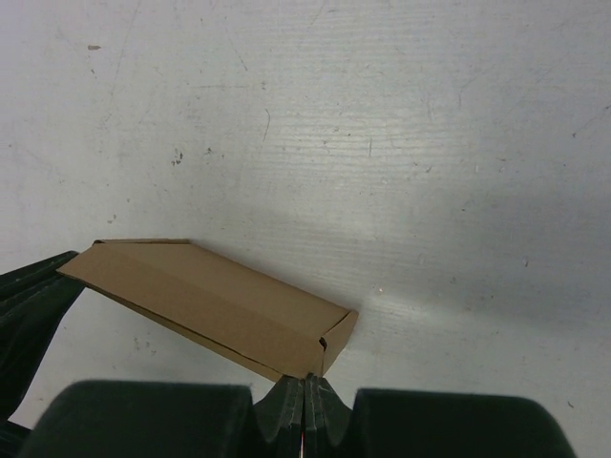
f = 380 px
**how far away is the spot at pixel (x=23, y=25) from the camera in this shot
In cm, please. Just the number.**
29.0

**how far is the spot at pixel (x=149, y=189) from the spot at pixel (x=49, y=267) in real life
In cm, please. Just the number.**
10.7

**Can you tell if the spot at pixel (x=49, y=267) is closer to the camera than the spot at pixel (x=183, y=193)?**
yes

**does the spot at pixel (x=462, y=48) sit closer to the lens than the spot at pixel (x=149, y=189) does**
yes

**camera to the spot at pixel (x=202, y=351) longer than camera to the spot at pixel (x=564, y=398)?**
yes

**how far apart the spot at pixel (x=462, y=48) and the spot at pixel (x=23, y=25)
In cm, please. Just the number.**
32.2

